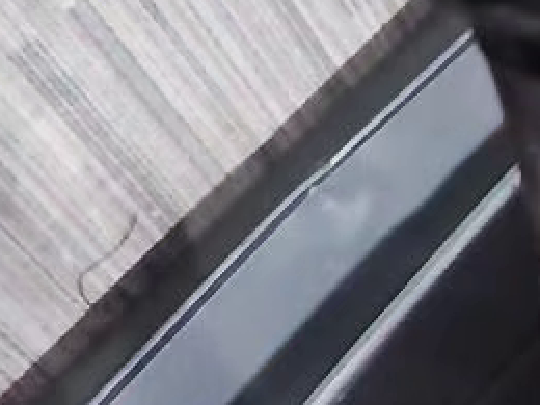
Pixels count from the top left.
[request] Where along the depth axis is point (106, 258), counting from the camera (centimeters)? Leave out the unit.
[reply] 65.0
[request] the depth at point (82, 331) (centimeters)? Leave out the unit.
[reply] 65.7
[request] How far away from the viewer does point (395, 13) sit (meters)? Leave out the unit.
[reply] 0.740
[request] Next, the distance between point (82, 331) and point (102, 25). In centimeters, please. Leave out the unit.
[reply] 31.4
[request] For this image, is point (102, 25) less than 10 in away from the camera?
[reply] no
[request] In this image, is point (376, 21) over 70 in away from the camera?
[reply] no
